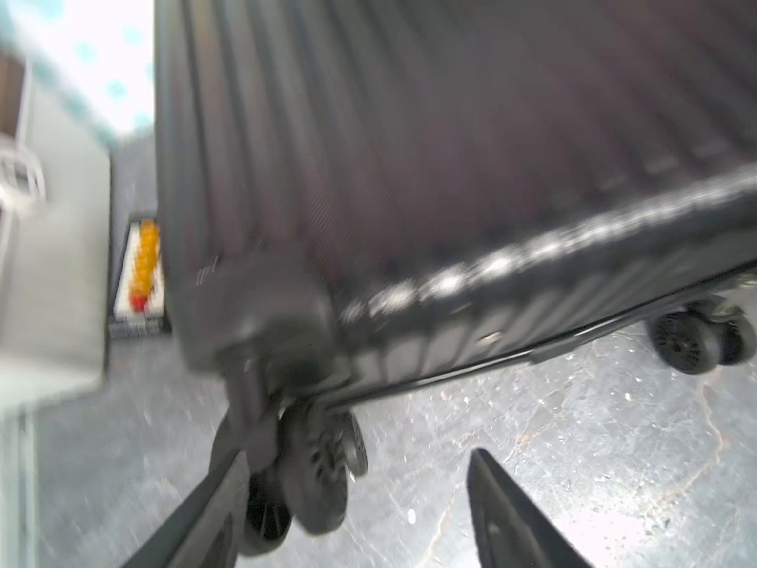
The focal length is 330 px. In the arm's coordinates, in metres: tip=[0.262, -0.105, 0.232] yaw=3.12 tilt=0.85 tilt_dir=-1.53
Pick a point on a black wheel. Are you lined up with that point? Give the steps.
Black wheel: pixel (686, 340)
Spot straight below the gripper: (370, 439)
Error right in the image ≈ 0.276 m
Error up in the image ≈ 0.074 m
Image right, in the arm's axes = (cos(yaw), sin(yaw)) = (cos(3.12), sin(3.12)) = (-1.000, 0.022)
Image up, in the arm's axes = (-sin(yaw), cos(yaw)) = (-0.022, -1.000)
Move = error right × image right + error up × image up = 0.276 × (-1.000, 0.022) + 0.074 × (-0.022, -1.000) = (-0.278, -0.068) m
New position = tip + move = (0.262, -0.105) + (-0.278, -0.068) = (-0.016, -0.173) m
Length of the move = √((-0.278)² + (-0.068)²) = 0.286 m
Lined up (within 0.02 m)? 0.286 ≥ 0.02, so no
